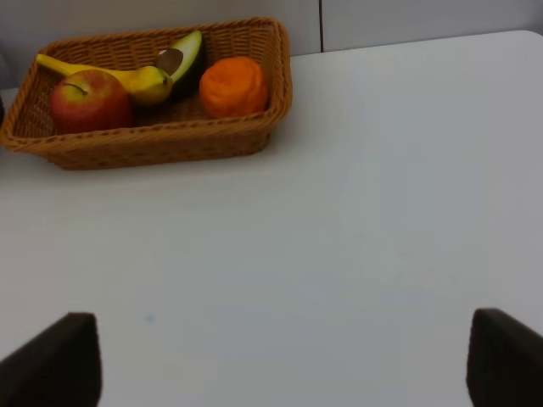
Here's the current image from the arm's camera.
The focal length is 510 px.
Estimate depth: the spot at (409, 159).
About 51.4cm.

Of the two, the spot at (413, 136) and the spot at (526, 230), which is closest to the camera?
The spot at (526, 230).

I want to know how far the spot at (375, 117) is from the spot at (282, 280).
About 23.1cm.

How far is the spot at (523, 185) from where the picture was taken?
About 47.6cm.

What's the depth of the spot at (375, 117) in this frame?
About 56.4cm.

